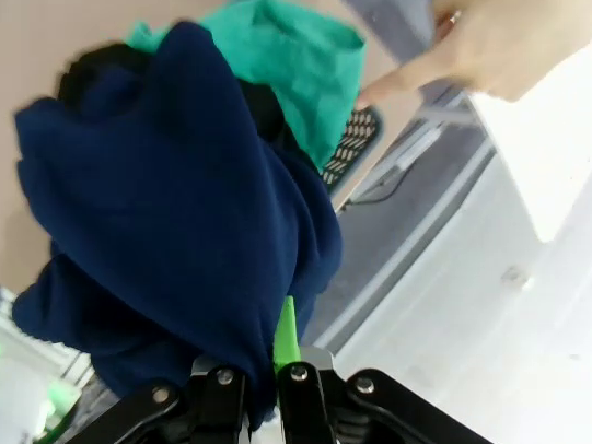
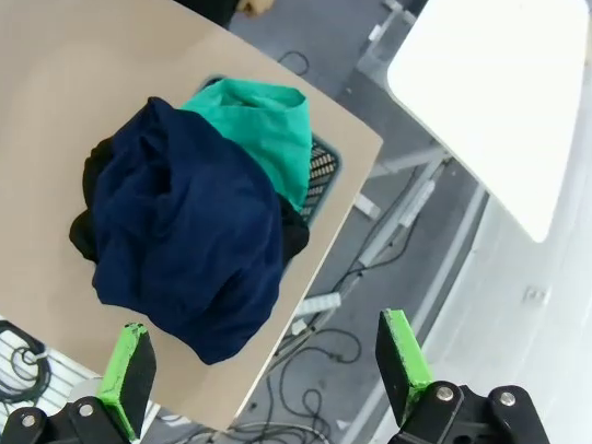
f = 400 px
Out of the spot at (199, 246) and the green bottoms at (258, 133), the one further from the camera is the green bottoms at (258, 133).
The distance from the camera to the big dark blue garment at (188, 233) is 1 ft.
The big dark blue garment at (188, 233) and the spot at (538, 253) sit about 5 ft from each other.
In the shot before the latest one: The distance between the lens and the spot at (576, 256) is 4 ft.
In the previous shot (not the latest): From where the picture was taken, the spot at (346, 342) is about 6 ft away.
